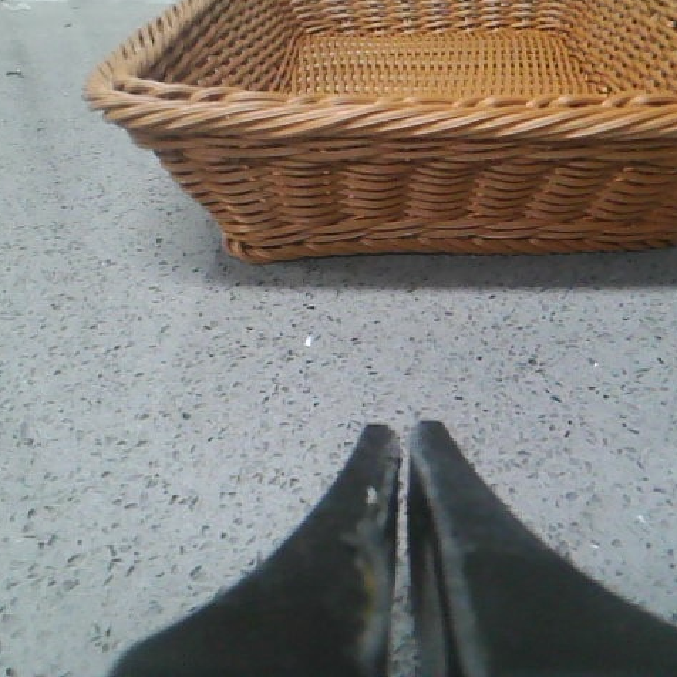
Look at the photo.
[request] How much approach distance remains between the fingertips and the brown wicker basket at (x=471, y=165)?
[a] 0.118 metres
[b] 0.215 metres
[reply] a
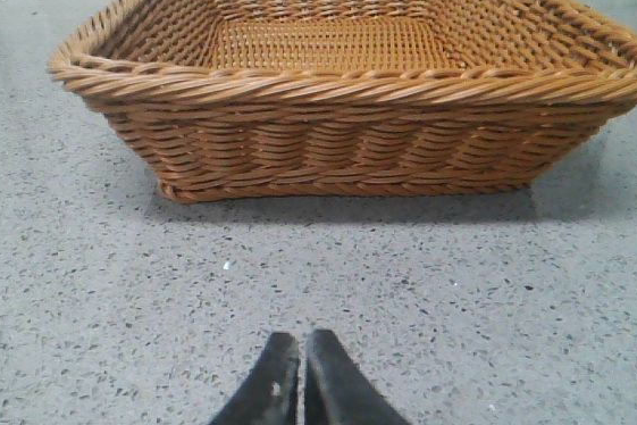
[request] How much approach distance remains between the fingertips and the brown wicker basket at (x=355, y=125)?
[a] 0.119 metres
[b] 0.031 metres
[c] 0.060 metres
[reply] a
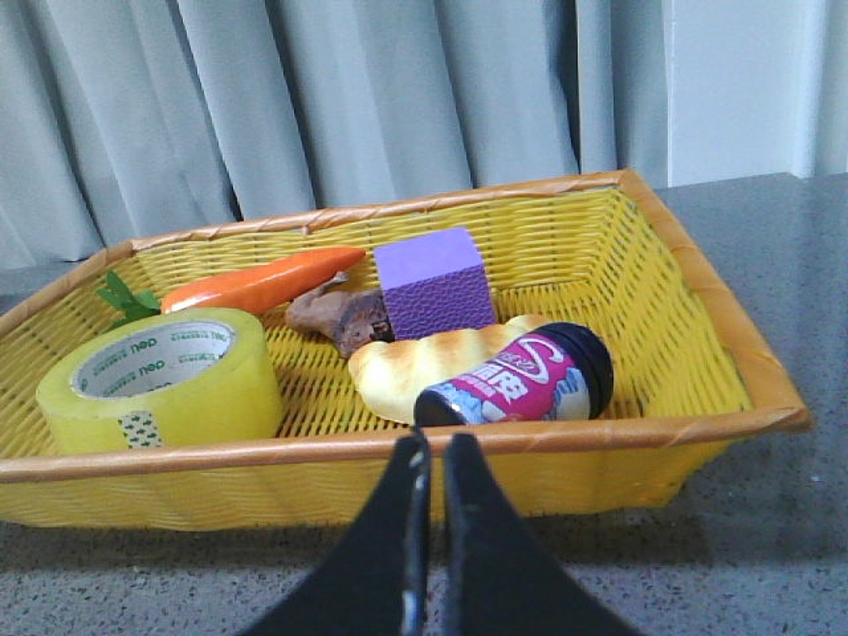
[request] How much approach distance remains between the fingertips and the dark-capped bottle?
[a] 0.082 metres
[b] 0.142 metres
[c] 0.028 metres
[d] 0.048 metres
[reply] b
